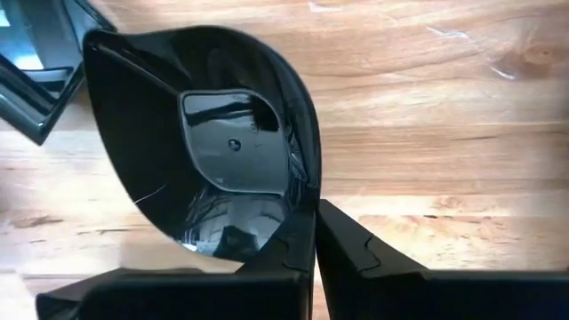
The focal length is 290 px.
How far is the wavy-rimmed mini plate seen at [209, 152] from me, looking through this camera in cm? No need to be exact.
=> 12cm
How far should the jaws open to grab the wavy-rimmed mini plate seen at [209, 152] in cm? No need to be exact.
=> 9cm
